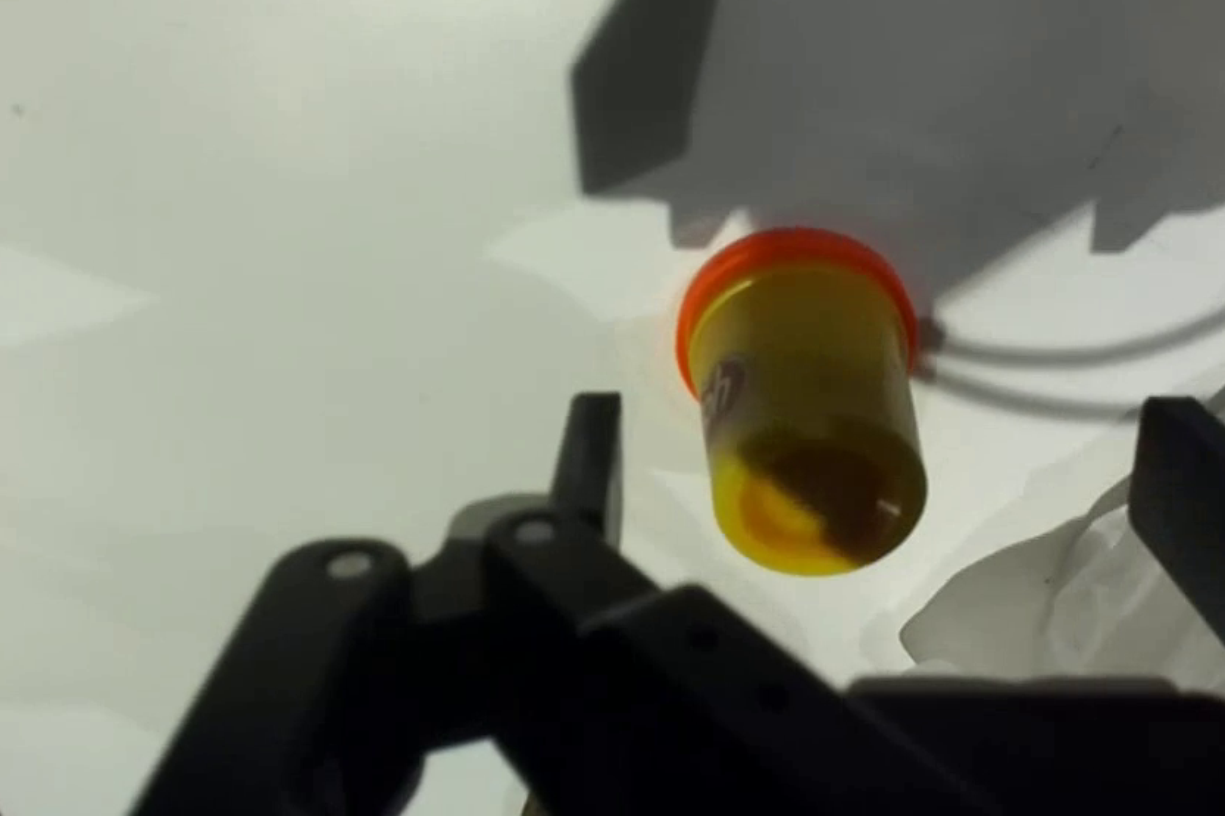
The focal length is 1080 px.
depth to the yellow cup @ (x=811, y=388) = 0.18m
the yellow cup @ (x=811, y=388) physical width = 0.04m
